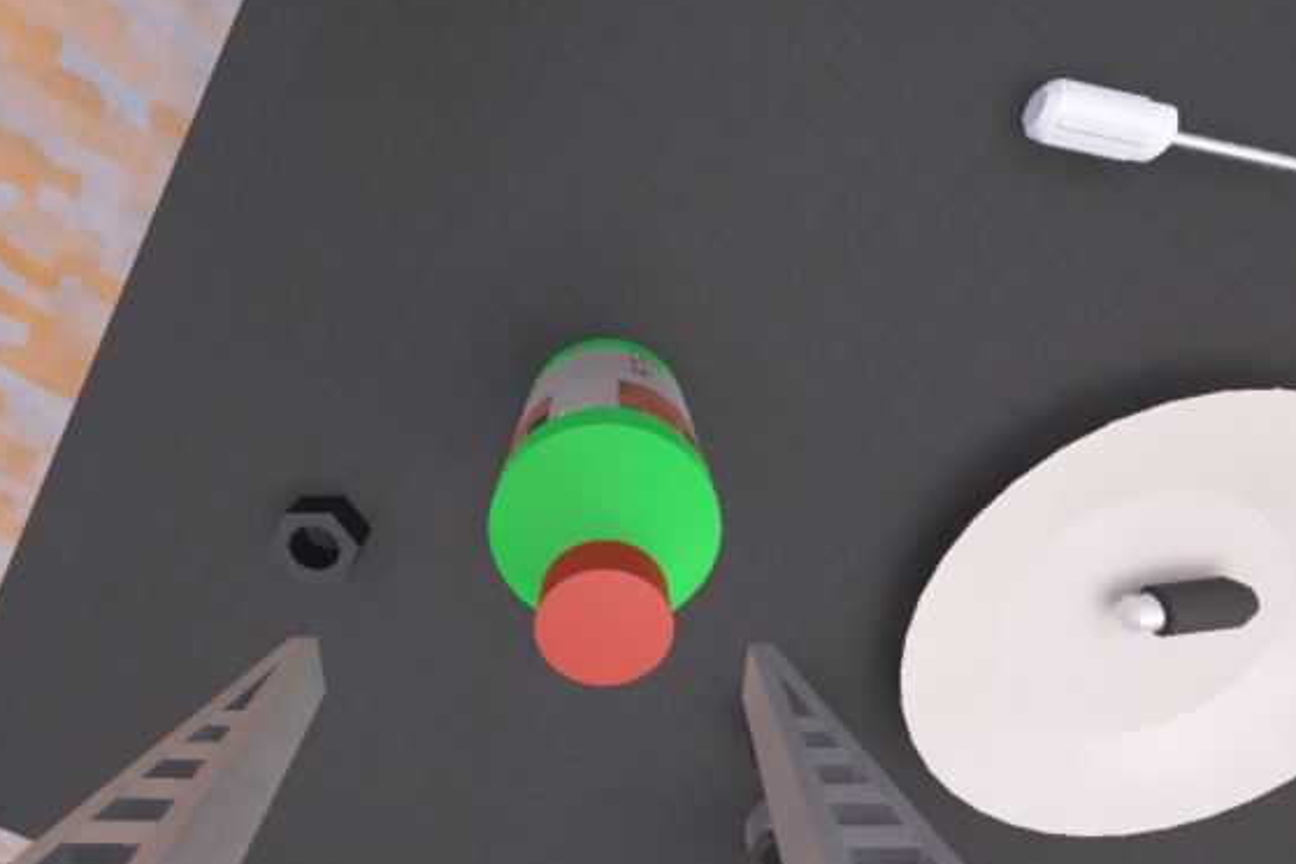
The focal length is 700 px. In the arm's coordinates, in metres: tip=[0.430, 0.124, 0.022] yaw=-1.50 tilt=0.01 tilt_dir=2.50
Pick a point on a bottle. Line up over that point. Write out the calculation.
Bottle: pixel (605, 512)
Spot straight below the gripper: (561, 494)
Gap right in the picture ≈ 0.010 m
Gap up in the picture ≈ -0.001 m
Picture right, in the arm's axes = (cos(yaw), sin(yaw)) = (cos(-1.50), sin(-1.50)) = (0.071, -0.997)
Picture up, in the arm's axes = (-sin(yaw), cos(yaw)) = (0.997, 0.071)
Move = gap right × picture right + gap up × picture up = 0.010 × (0.071, -0.997) + (-0.001) × (0.997, 0.071) = (0.000, -0.010) m
Target = tip + move = (0.430, 0.124) + (0.000, -0.010) = (0.430, 0.114) m
Distance to move = √(0.000² + (-0.010)²) = 0.010 m
Lined up to begin with (within 0.02 m)? 0.010 < 0.02, so yes
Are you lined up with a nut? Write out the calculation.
Nut: pixel (307, 551)
Spot straight below the gripper: (561, 494)
Gap right in the picture ≈ -0.114 m
Gap up in the picture ≈ -0.080 m
Picture right, in the arm's axes = (cos(yaw), sin(yaw)) = (cos(-1.50), sin(-1.50)) = (0.071, -0.997)
Picture up, in the arm's axes = (-sin(yaw), cos(yaw)) = (0.997, 0.071)
Move = gap right × picture right + gap up × picture up = -0.114 × (0.071, -0.997) + (-0.080) × (0.997, 0.071) = (-0.088, 0.108) m
Target = tip + move = (0.430, 0.124) + (-0.088, 0.108) = (0.342, 0.232) m
Distance to move = √((-0.088)² + 0.108²) = 0.139 m
Lined up (within 0.02 m)? 0.139 ≥ 0.02, so no
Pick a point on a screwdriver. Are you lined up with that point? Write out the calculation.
Screwdriver: pixel (1132, 128)
Spot straight below the gripper: (561, 494)
Gap right in the picture ≈ 0.179 m
Gap up in the picture ≈ 0.093 m
Picture right, in the arm's axes = (cos(yaw), sin(yaw)) = (cos(-1.50), sin(-1.50)) = (0.071, -0.997)
Picture up, in the arm's axes = (-sin(yaw), cos(yaw)) = (0.997, 0.071)
Move = gap right × picture right + gap up × picture up = 0.179 × (0.071, -0.997) + 0.093 × (0.997, 0.071) = (0.105, -0.172) m
Target = tip + move = (0.430, 0.124) + (0.105, -0.172) = (0.535, -0.048) m
Distance to move = √(0.105² + (-0.172)²) = 0.202 m
Lined up (within 0.02 m)? 0.202 ≥ 0.02, so no
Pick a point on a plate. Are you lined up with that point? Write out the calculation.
Plate: pixel (1146, 707)
Spot straight below the gripper: (561, 494)
Gap right in the picture ≈ 0.280 m
Gap up in the picture ≈ -0.158 m
Picture right, in the arm's axes = (cos(yaw), sin(yaw)) = (cos(-1.50), sin(-1.50)) = (0.071, -0.997)
Picture up, in the arm's axes = (-sin(yaw), cos(yaw)) = (0.997, 0.071)
Move = gap right × picture right + gap up × picture up = 0.280 × (0.071, -0.997) + (-0.158) × (0.997, 0.071) = (-0.138, -0.290) m
Target = tip + move = (0.430, 0.124) + (-0.138, -0.290) = (0.292, -0.166) m
Distance to move = √((-0.138)² + (-0.290)²) = 0.321 m
Lined up (within 0.02 m)? 0.321 ≥ 0.02, so no
